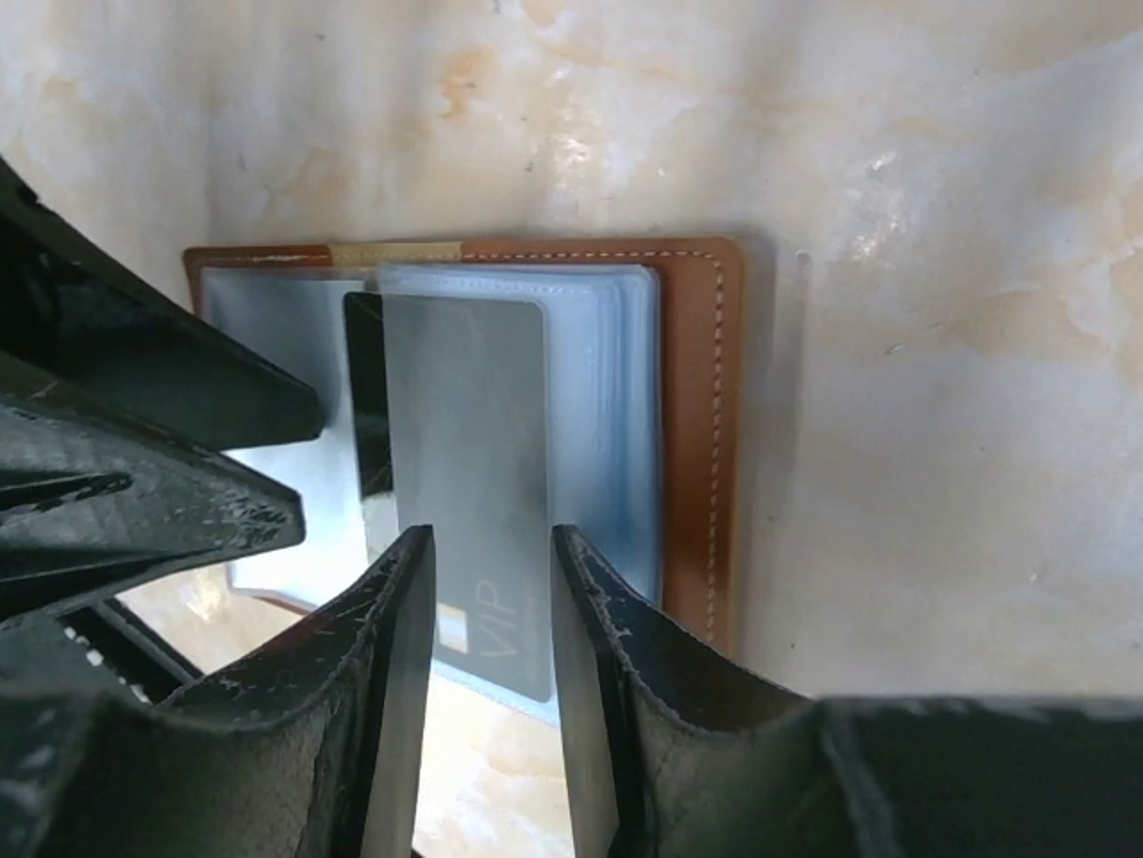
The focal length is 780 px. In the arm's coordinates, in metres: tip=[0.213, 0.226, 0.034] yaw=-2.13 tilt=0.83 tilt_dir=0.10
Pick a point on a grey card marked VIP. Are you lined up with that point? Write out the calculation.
Grey card marked VIP: at (470, 431)
Spot straight below the gripper: (525, 523)
Error right in the picture ~ -0.013 m
Error up in the picture ~ 0.018 m
Picture right, in the arm's axes = (cos(yaw), sin(yaw)) = (cos(-2.13), sin(-2.13)) = (-0.531, -0.848)
Picture up, in the arm's axes = (-sin(yaw), cos(yaw)) = (0.848, -0.531)
Move = error right * picture right + error up * picture up = -0.013 * (-0.531, -0.848) + 0.018 * (0.848, -0.531) = (0.022, 0.001) m
New position = tip + move = (0.213, 0.226) + (0.022, 0.001) = (0.235, 0.227) m
Length of the move = sqrt(0.022**2 + 0.001**2) = 0.022 m
Lined up (within 0.02 m)? 0.022 >= 0.02, so no
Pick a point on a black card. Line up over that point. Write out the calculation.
Black card: at (365, 403)
Spot straight below the gripper: (525, 523)
Error right in the picture ~ -0.045 m
Error up in the picture ~ 0.019 m
Picture right, in the arm's axes = (cos(yaw), sin(yaw)) = (cos(-2.13), sin(-2.13)) = (-0.531, -0.848)
Picture up, in the arm's axes = (-sin(yaw), cos(yaw)) = (0.848, -0.531)
Move = error right * picture right + error up * picture up = -0.045 * (-0.531, -0.848) + 0.019 * (0.848, -0.531) = (0.040, 0.028) m
New position = tip + move = (0.213, 0.226) + (0.040, 0.028) = (0.253, 0.254) m
Length of the move = sqrt(0.040**2 + 0.028**2) = 0.049 m
Lined up before the move (within 0.02 m)? 0.049 >= 0.02, so no
